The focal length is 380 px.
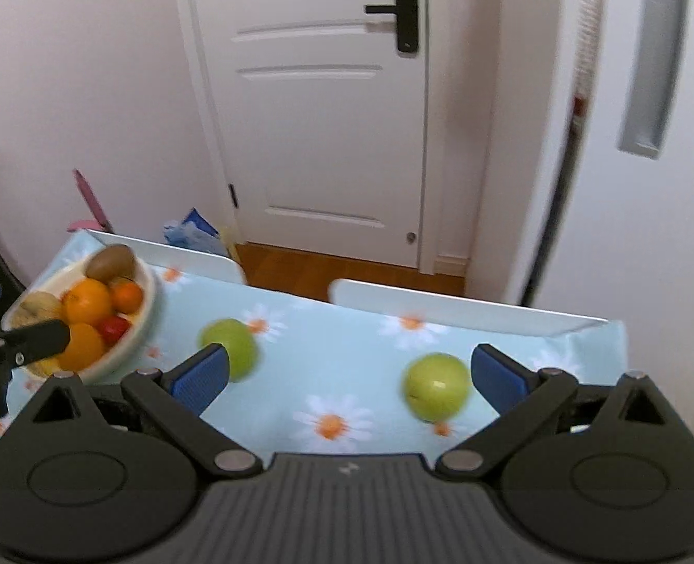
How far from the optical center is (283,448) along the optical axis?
288mm

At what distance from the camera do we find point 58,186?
782 mm

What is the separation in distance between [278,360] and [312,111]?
102.5 centimetres

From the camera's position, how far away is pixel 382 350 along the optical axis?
13.85 inches

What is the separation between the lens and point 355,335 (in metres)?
0.366

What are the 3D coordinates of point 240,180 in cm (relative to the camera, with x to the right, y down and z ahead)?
(-42.4, -39.6, 145.5)

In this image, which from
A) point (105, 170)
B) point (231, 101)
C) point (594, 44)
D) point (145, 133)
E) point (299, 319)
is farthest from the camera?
point (231, 101)

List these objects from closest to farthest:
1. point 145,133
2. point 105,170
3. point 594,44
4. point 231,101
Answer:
1. point 594,44
2. point 105,170
3. point 145,133
4. point 231,101

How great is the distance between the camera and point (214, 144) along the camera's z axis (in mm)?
1348

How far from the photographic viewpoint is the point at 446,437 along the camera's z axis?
0.941 ft

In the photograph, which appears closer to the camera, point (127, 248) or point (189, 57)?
point (127, 248)

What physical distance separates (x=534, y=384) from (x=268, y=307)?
33.2 centimetres

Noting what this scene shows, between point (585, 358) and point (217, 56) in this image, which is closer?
point (585, 358)

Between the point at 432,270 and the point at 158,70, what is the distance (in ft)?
4.025

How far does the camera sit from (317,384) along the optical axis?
331mm

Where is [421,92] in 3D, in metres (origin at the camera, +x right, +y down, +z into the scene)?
(0.217, -0.549, 1.014)

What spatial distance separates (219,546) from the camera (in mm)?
39

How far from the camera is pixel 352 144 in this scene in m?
1.204

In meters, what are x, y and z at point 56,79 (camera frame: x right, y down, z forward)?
(-0.740, -0.495, 0.667)

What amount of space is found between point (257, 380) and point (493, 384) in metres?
0.262

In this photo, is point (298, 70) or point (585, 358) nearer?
point (585, 358)

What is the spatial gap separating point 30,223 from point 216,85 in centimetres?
79.1

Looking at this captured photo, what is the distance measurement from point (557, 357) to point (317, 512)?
1.110 ft
